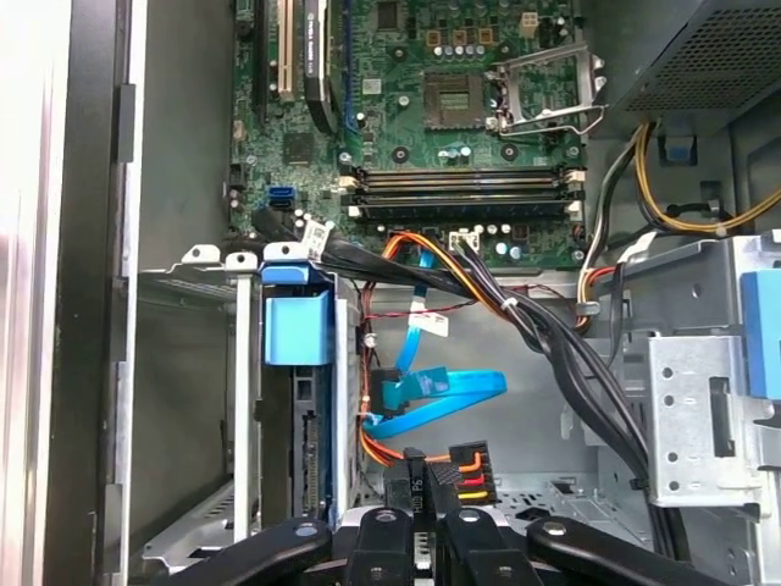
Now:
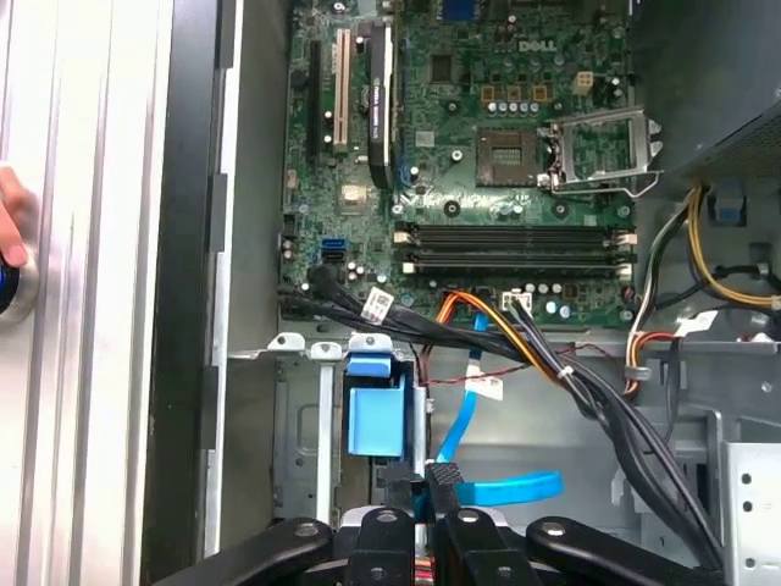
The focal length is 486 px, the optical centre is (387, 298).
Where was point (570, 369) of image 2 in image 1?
[514, 300]
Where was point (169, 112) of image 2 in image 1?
[72, 21]
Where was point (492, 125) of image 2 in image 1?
[439, 70]
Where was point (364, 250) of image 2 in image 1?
[312, 199]
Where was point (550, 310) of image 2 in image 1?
[501, 252]
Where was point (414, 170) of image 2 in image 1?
[360, 116]
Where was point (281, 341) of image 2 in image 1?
[195, 253]
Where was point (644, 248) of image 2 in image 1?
[595, 188]
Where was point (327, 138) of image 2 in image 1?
[272, 87]
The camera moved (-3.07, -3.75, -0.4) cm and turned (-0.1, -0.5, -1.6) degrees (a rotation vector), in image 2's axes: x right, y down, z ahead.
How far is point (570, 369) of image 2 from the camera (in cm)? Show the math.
In image 1: (514, 300)
Lens distortion: small
Corrected for the turn = (514, 300) rotated by (0.1, 0.5, 1.6) degrees = (518, 303)
Shift in y = 303 − 369 = -66 px
Pixels from centre = 303 − 298 = 5 px
Depth = (focal length × move down − pixels from centre × move ahead) / shift = (486 × (-3.75) − 5 × (-0.4)) / (-66) = (-1822.5 − (-2)) / (-66) = -1820.5 / (-66) = 27.6 cm
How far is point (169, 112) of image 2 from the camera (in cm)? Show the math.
In image 1: (72, 21)
Lens distortion: small
Corrected for the turn = (72, 21) rotated by (0.1, 0.5, 1.6) degrees = (85, 13)
Shift in y = 13 − 112 = -99 px
Pixels from centre = 13 − 298 = -285 px
Depth = (focal length × move down − pixels from centre × move ahead) / shift = (486 × (-3.75) − (-285) × (-0.4)) / (-99) = (-1822.5 − 114) / (-99) = -1936.5 / (-99) = 19.6 cm
